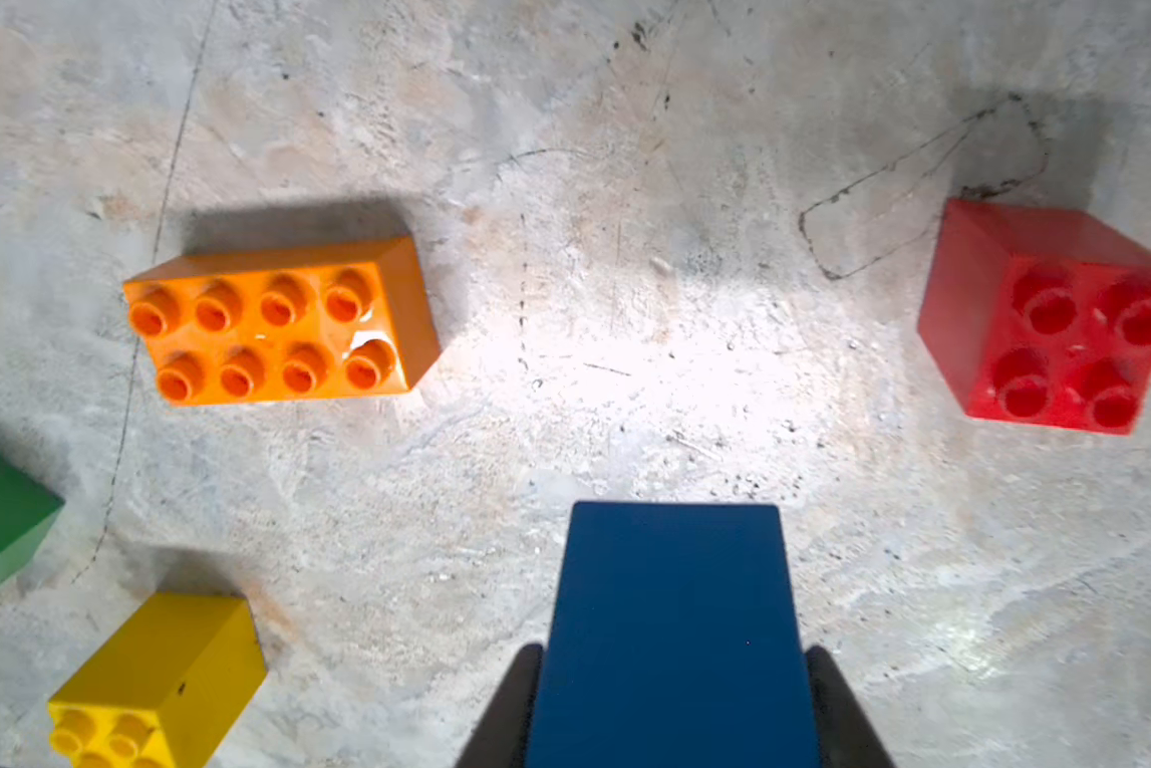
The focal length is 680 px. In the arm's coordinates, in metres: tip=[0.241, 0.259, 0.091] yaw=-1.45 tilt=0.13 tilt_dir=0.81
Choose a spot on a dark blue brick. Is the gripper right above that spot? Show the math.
Dark blue brick: at (669, 601)
Going straight down, the gripper lands at: (669, 687)
Gap right in the image ≈ 0.000 m
Gap up in the image ≈ 0.015 m
Image right, in the arm's axes = (cos(yaw), sin(yaw)) = (cos(-1.45), sin(-1.45)) = (0.121, -0.993)
Image up, in the arm's axes = (-sin(yaw), cos(yaw)) = (0.993, 0.121)
Move = gap right · image right + gap up · image up = 0.000 · (0.121, -0.993) + 0.015 · (0.993, 0.121) = (0.015, 0.002) m
New position = tip + move = (0.241, 0.259) + (0.015, 0.002) = (0.256, 0.261) m
Length of the move = √(0.015² + 0.002²) = 0.015 m
Lined up (within 0.02 m)? 0.015 < 0.02, so yes
